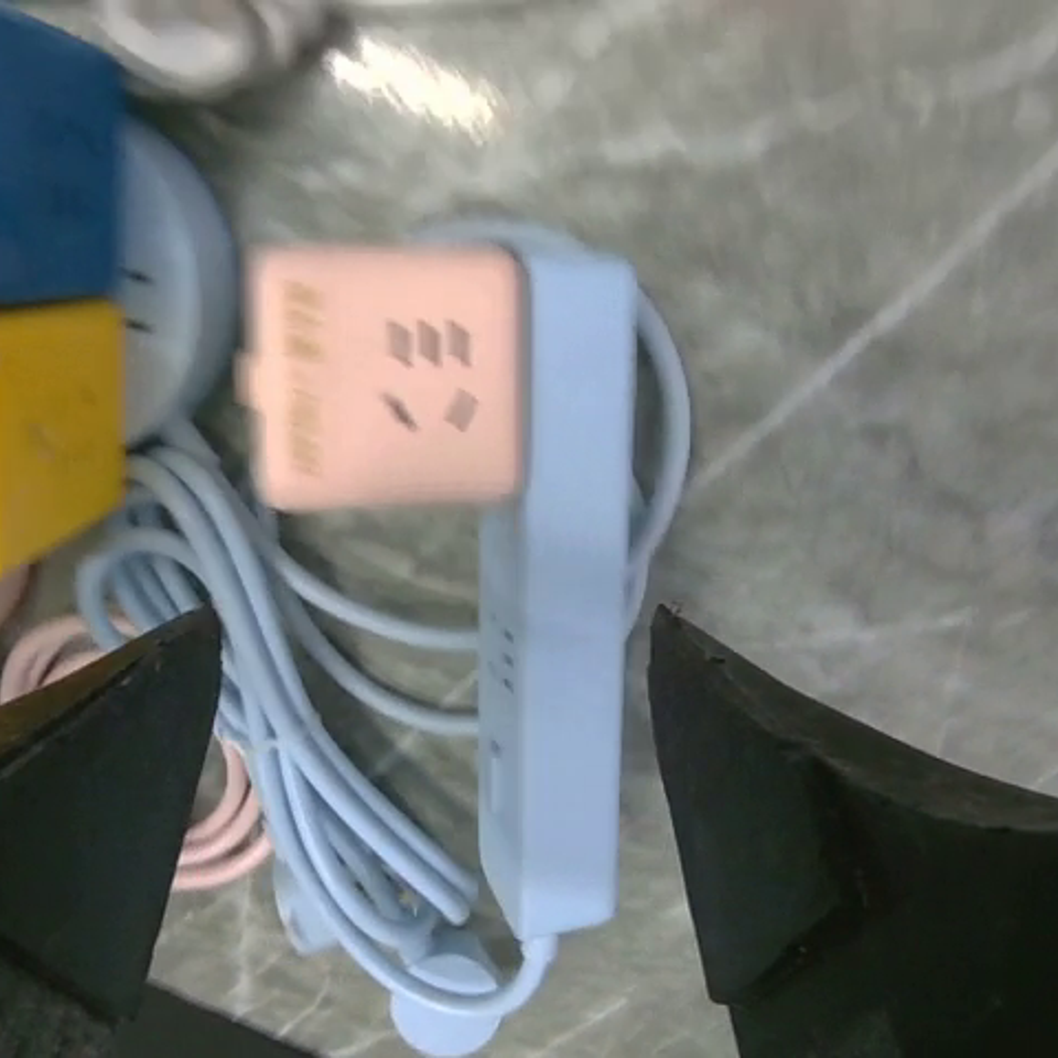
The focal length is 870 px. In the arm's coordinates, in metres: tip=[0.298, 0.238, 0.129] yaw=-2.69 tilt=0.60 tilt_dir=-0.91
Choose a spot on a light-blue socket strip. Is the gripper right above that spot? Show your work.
Light-blue socket strip: at (558, 618)
Going straight down, the gripper lands at: (482, 519)
Error right in the picture ≈ 0.020 m
Error up in the picture ≈ -0.020 m
Picture right, in the arm's axes = (cos(yaw), sin(yaw)) = (cos(-2.69), sin(-2.69)) = (-0.900, -0.436)
Picture up, in the arm's axes = (-sin(yaw), cos(yaw)) = (0.436, -0.900)
Move = error right · picture right + error up · picture up = 0.020 · (-0.900, -0.436) + (-0.020) · (0.436, -0.900) = (-0.027, 0.009) m
Target = tip + move = (0.298, 0.238) + (-0.027, 0.009) = (0.271, 0.247) m
Distance to move = √((-0.027)² + 0.009²) = 0.028 m
Lined up (within 0.02 m)? 0.028 ≥ 0.02, so no
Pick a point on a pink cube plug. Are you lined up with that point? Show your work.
Pink cube plug: at (389, 375)
Going straight down, the gripper lands at: (482, 519)
Error right in the picture ≈ -0.016 m
Error up in the picture ≈ 0.038 m
Picture right, in the arm's axes = (cos(yaw), sin(yaw)) = (cos(-2.69), sin(-2.69)) = (-0.900, -0.436)
Picture up, in the arm's axes = (-sin(yaw), cos(yaw)) = (0.436, -0.900)
Move = error right · picture right + error up · picture up = -0.016 · (-0.900, -0.436) + 0.038 · (0.436, -0.900) = (0.031, -0.027) m
Target = tip + move = (0.298, 0.238) + (0.031, -0.027) = (0.329, 0.211) m
Distance to move = √(0.031² + (-0.027)²) = 0.041 m
Lined up (within 0.02 m)? 0.041 ≥ 0.02, so no
